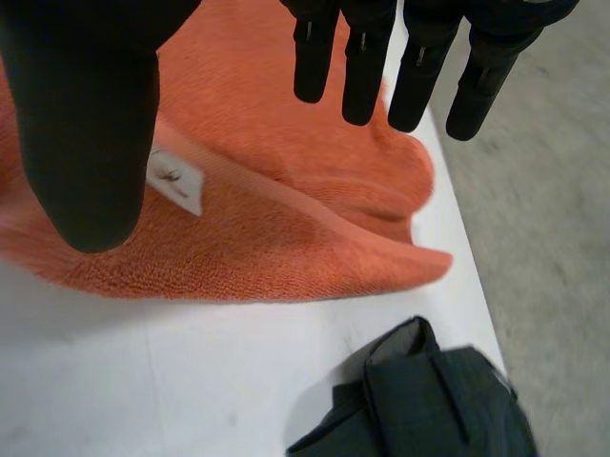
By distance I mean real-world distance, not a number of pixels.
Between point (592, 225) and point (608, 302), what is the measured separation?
0.10 m

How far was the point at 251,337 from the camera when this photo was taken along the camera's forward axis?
0.22m

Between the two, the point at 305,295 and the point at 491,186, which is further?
the point at 491,186

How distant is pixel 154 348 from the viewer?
180 mm

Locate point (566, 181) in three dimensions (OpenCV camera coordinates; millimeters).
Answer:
(369, -62, 518)

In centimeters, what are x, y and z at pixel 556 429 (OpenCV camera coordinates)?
(36.4, 29.3, 53.2)

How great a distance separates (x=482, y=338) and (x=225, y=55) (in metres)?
0.49

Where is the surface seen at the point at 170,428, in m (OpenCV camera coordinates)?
(-0.062, 0.096, 0.175)

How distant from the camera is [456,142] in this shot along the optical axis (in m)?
0.61

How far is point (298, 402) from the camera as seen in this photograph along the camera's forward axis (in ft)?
0.78

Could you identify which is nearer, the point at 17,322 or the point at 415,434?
the point at 17,322

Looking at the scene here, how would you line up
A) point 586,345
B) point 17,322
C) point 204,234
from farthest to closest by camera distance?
point 586,345 → point 204,234 → point 17,322

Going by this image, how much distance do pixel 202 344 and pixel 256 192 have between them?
0.337ft

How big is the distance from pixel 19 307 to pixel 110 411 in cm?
5.7

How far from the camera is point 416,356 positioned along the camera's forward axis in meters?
0.24

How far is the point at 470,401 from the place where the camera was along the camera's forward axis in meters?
0.24

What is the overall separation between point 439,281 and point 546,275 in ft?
0.64

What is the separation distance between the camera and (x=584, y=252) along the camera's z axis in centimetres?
50.6

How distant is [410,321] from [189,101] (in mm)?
275

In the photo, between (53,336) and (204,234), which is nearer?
(53,336)

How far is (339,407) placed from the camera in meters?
0.25

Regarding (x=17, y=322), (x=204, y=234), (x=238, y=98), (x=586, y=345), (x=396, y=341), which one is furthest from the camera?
(x=586, y=345)

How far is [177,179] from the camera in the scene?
211 millimetres
